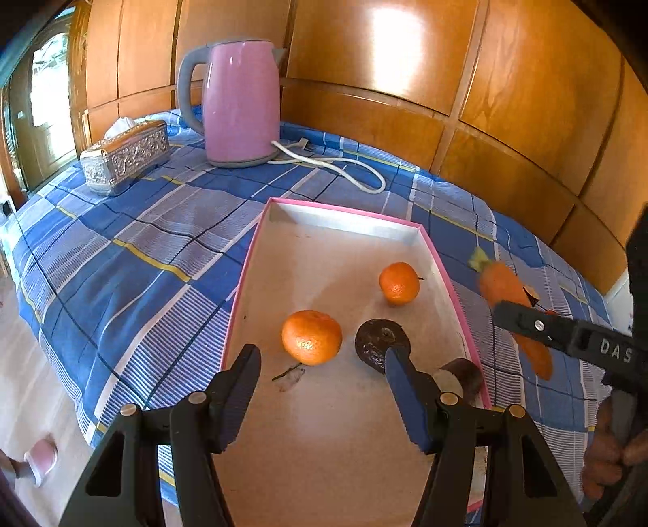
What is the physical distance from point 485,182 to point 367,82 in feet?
1.090

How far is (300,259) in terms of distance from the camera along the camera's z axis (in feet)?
0.803

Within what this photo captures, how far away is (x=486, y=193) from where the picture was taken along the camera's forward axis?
44.8cm

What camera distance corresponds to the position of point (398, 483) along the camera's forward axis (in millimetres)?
120

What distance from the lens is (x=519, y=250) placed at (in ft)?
1.208

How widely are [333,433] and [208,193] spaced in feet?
1.094

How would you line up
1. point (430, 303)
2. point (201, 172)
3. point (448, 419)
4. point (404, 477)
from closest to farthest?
point (448, 419) < point (404, 477) < point (430, 303) < point (201, 172)

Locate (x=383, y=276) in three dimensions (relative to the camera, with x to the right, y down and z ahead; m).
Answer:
(0.055, -0.005, 0.218)

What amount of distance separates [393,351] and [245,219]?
0.242 metres

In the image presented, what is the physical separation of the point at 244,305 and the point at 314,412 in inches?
3.68

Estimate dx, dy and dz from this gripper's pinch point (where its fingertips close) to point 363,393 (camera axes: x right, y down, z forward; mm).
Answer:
(30, 45, 34)

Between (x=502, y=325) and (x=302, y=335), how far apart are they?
13.5 centimetres

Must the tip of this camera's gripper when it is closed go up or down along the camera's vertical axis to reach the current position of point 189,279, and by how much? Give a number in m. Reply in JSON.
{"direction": "up", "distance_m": 0.038}

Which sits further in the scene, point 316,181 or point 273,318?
point 316,181

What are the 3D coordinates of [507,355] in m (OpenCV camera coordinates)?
(0.203, 0.080, 0.209)

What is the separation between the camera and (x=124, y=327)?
0.516 feet

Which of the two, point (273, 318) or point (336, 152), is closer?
point (273, 318)

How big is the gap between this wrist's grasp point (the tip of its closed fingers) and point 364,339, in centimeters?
5.2

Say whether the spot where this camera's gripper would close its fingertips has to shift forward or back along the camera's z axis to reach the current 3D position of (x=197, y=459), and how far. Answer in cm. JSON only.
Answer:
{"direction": "back", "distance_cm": 8.4}

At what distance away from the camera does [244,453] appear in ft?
0.403

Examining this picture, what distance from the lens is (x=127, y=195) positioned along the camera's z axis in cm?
30.6

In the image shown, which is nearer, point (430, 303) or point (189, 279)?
point (189, 279)

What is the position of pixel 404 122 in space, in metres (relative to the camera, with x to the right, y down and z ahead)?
(0.171, -0.332, 0.420)

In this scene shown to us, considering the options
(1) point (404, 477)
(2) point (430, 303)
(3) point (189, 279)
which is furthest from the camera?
(2) point (430, 303)

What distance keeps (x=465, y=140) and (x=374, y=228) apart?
0.351 m

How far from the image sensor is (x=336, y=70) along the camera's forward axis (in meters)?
0.380

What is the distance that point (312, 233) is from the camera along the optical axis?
10.82 inches
